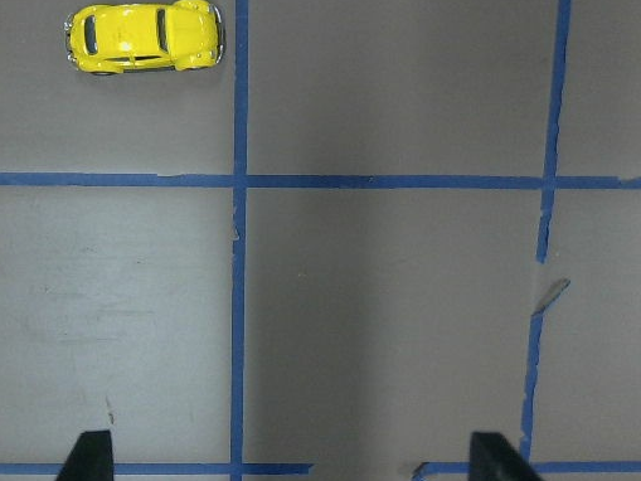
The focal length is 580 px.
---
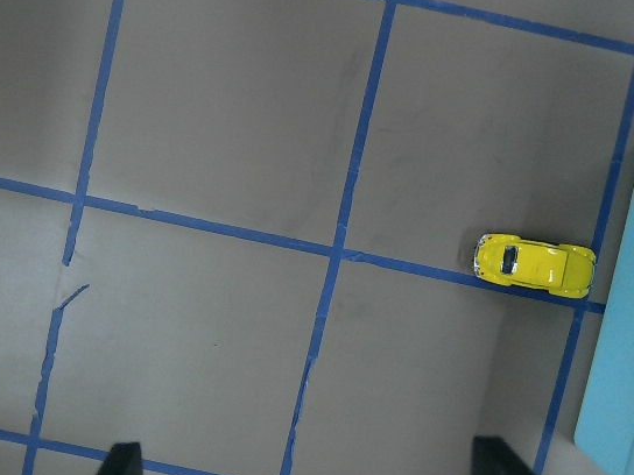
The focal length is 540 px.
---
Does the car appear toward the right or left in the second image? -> Right.
